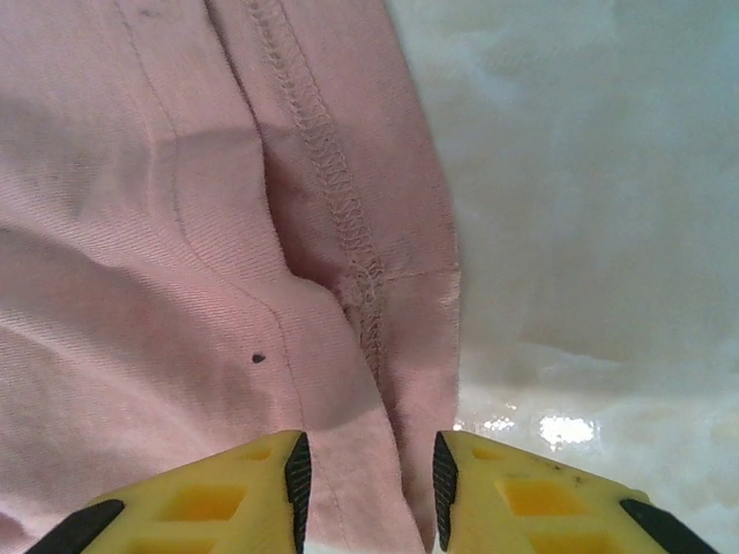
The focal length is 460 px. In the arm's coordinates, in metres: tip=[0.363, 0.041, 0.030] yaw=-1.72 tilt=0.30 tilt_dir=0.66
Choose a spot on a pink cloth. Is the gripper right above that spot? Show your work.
Pink cloth: pixel (224, 195)
Going straight down, the gripper lands at: (384, 419)
Offset right in the image ≈ -0.033 m
Offset up in the image ≈ 0.052 m
Image right, in the arm's axes = (cos(yaw), sin(yaw)) = (cos(-1.72), sin(-1.72)) = (-0.149, -0.989)
Image up, in the arm's axes = (-sin(yaw), cos(yaw)) = (0.989, -0.149)
Move = offset right * image right + offset up * image up = -0.033 * (-0.149, -0.989) + 0.052 * (0.989, -0.149) = (0.056, 0.025) m
Target = tip + move = (0.363, 0.041) + (0.056, 0.025) = (0.419, 0.066) m
Length of the move = sqrt(0.056^2 + 0.025^2) = 0.061 m
Lined up (within 0.02 m)? 0.061 >= 0.02, so no
